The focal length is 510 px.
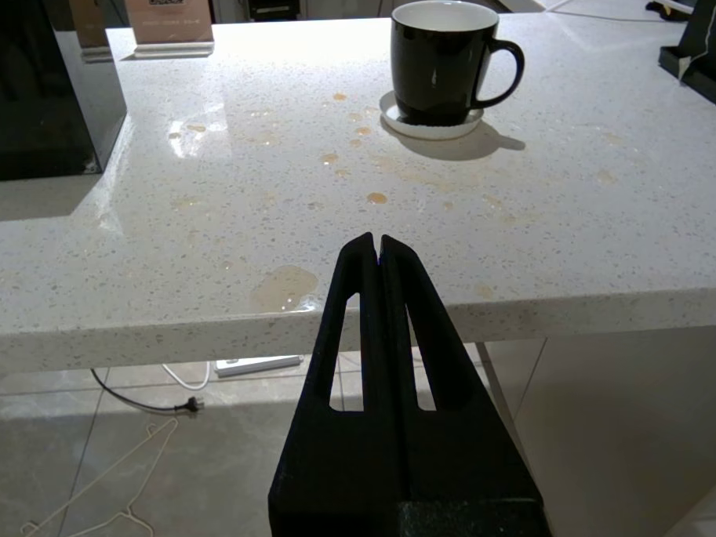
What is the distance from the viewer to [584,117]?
0.528 meters

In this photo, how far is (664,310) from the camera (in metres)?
0.351

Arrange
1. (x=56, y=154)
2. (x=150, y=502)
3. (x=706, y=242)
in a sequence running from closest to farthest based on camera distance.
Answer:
(x=706, y=242) → (x=56, y=154) → (x=150, y=502)

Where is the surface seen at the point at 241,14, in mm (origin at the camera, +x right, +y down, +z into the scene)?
(-410, -883, 1787)

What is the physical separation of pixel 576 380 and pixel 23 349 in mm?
793

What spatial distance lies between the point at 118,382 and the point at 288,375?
42.7 centimetres

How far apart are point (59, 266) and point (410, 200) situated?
26.1 cm

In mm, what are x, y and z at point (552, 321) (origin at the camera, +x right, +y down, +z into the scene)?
(127, 35, 344)

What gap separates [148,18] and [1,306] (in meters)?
0.469

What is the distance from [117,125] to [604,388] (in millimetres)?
737

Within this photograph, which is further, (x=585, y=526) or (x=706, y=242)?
(x=585, y=526)

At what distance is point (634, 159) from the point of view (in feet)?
1.536

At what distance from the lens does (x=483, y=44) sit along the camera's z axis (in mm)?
441

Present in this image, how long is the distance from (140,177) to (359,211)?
19.2 cm

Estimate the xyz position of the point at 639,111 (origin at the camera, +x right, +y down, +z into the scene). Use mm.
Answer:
(286, -160, 541)

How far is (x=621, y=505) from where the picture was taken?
2.482 feet

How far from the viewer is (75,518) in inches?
40.42

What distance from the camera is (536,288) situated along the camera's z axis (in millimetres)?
338

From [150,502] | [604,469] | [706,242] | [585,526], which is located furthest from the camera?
[150,502]

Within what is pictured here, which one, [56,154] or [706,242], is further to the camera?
[56,154]

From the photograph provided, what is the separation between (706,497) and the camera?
592 millimetres

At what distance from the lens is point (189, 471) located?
1103 millimetres
